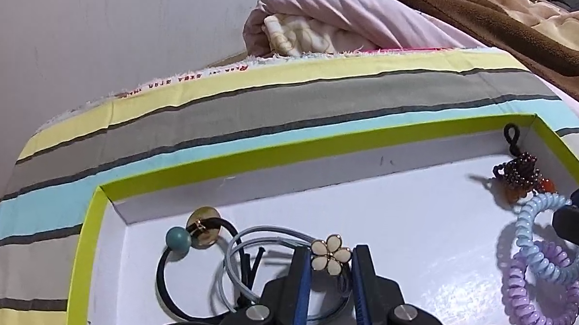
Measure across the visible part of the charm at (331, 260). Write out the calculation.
True size ≈ 1.7 cm
Edge pixels: (330, 235), (332, 275)
Size in pixels = √((332 − 330)² + (275 − 235)²) = 40 px
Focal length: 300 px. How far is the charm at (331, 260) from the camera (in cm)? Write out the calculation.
Distance from the camera = focal length × true size ÷ size in pixels = 300 × 1.7 ÷ 40 = 12.8 cm
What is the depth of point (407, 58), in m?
0.269
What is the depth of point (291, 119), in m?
0.203
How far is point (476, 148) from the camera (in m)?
0.176
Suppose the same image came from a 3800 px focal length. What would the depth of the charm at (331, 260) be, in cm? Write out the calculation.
Distance from the camera = focal length × true size ÷ size in pixels = 3800 × 1.7 ÷ 40 = 161.5 cm
